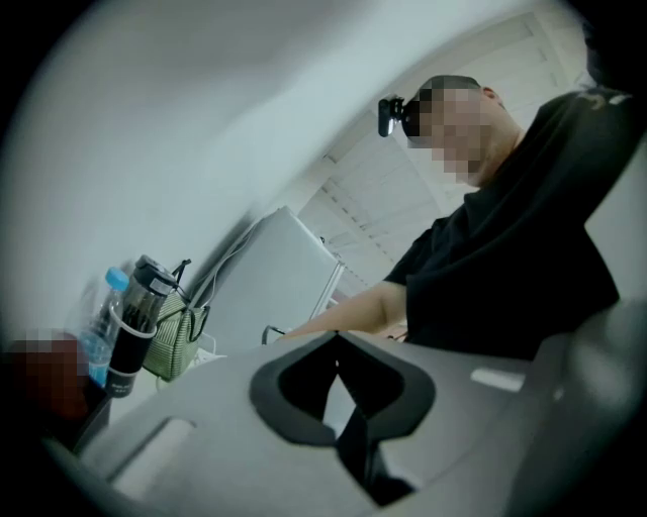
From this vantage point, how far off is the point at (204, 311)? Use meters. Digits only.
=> 0.335
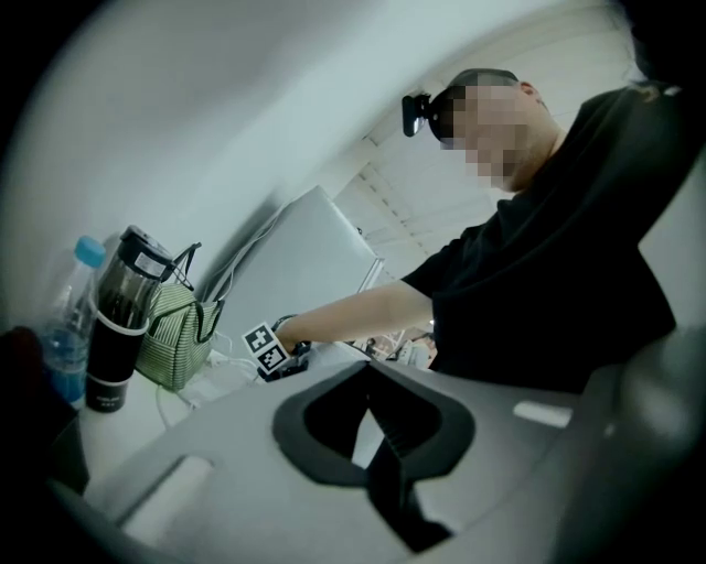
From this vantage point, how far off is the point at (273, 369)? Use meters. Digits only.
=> 0.320
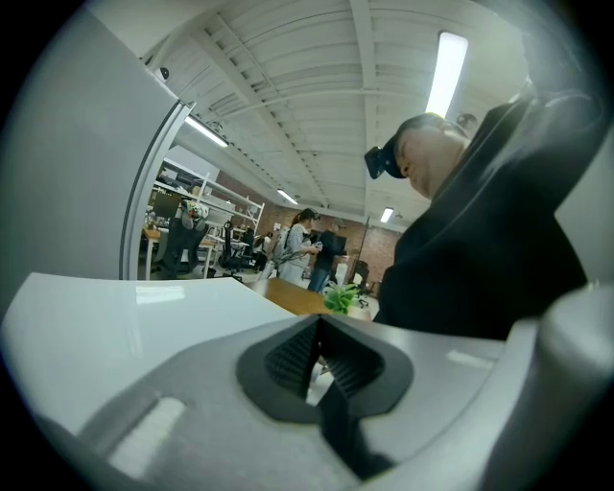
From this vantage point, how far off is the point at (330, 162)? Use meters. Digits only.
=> 2.780
